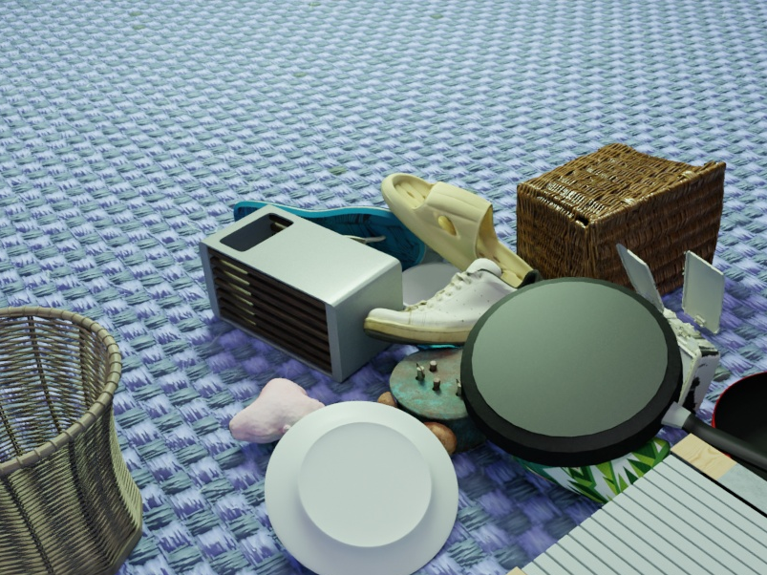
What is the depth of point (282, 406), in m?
0.933
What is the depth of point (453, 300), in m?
0.992
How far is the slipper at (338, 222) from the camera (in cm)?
118.0
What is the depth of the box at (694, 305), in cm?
97.1
